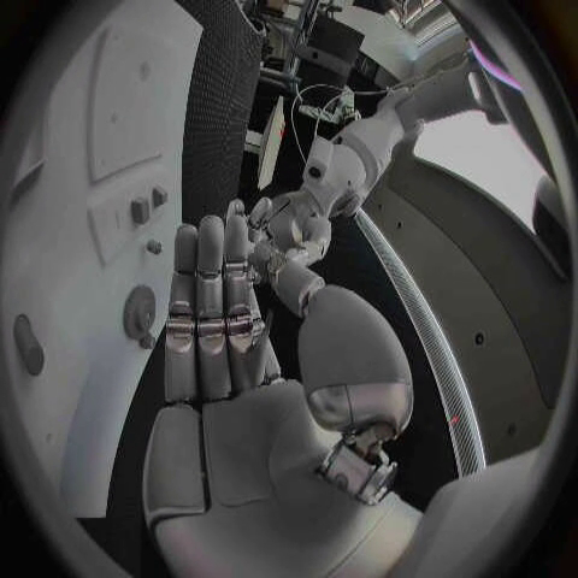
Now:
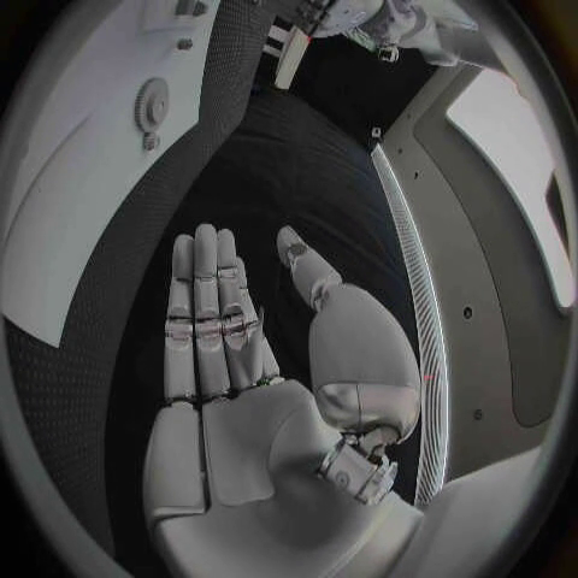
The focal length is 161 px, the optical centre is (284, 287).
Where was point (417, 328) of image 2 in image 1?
[433, 373]
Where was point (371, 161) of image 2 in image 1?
[356, 225]
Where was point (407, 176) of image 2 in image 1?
[391, 228]
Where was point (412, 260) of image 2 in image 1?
[413, 307]
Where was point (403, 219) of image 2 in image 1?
[397, 271]
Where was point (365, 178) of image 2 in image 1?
[353, 245]
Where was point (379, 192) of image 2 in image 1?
[369, 252]
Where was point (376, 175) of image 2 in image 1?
[362, 236]
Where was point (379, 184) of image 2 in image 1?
[368, 245]
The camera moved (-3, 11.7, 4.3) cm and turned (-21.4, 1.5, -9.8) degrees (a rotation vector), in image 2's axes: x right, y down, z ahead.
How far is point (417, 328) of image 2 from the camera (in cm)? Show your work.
Same point in image 1: (433, 373)
Lens distortion: too large to triangulate
Estimated depth ≈ 129.6 cm
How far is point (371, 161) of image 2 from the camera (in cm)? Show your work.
Same point in image 1: (356, 225)
Lens distortion: too large to triangulate
Estimated depth ≈ 225.9 cm
